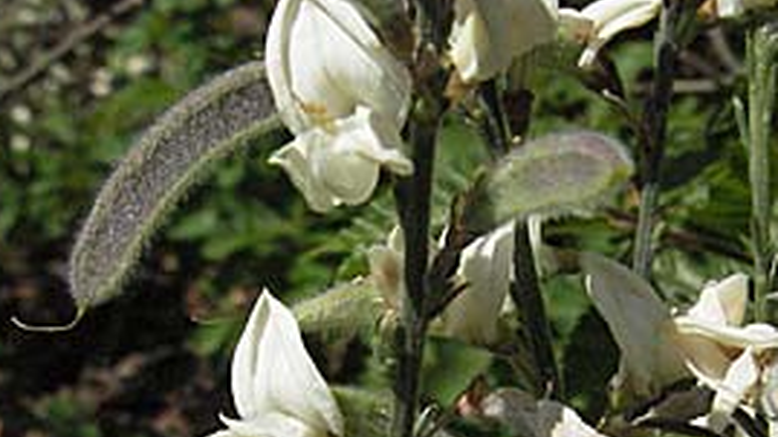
From this vantage point, how far off is the green seed pod @ (166, 177)? Use a full sentence.

Measured from the camera, the green seed pod @ (166, 177) is 10.0 in away.

I'm curious how long the green seed pod @ (166, 177) is. Use a full sentence.

Measured along its longest side, the green seed pod @ (166, 177) is about 1.2 in.

What's the distance to the twig @ (660, 82) from the camera position? Use a full sentence.

The twig @ (660, 82) lies at roughly 11.3 in from the camera.

